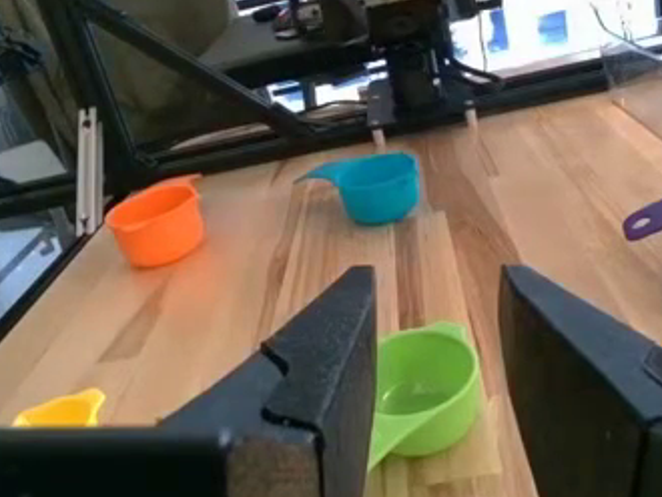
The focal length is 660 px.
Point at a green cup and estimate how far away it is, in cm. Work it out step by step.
Pixel: (422, 389)
Endpoints: (426, 327), (426, 455)
Apparent span = 455 - 327 = 128 px
Physical span ≈ 6.6 cm
Depth = focal length * physical span / apparent span = 660 * 6.6 / 128 = 34.0 cm
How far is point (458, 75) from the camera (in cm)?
77.1
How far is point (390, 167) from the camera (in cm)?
58.6
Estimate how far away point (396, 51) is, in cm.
73.0
